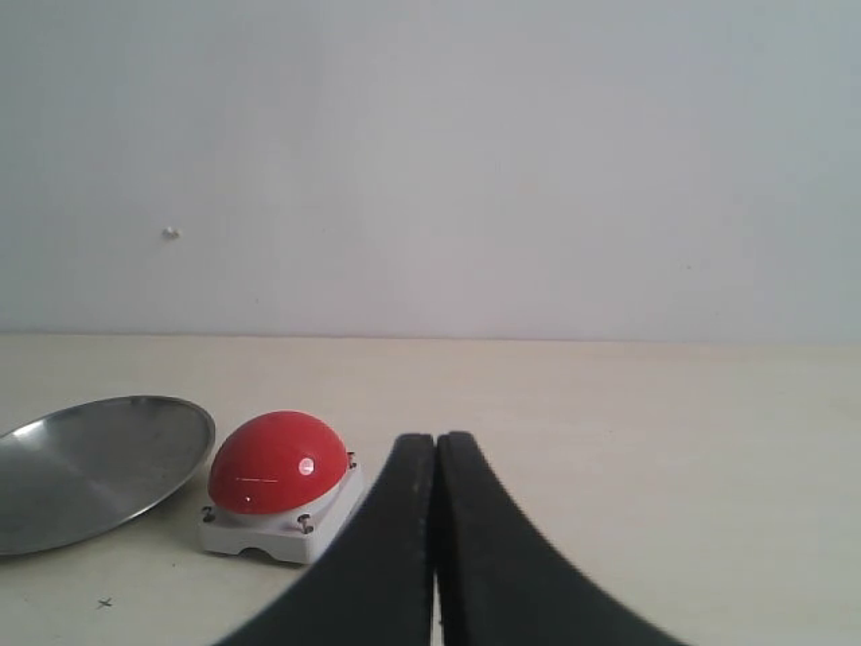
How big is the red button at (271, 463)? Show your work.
Physical size ≈ 8.8 cm
Edge pixels: (209, 484), (340, 440)
Apparent size = sqrt((340 - 209)^2 + (484 - 440)^2) = 138 px
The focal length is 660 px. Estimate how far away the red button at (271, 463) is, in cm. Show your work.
Distance = focal length * physical size / apparent size = 660 * 8.8 / 138 = 42.1 cm
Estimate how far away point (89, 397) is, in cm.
65.8
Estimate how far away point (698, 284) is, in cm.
66.0
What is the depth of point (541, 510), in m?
0.45
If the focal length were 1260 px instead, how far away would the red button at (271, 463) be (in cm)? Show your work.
Distance = focal length * physical size / apparent size = 1260 * 8.8 / 138 = 80.3 cm
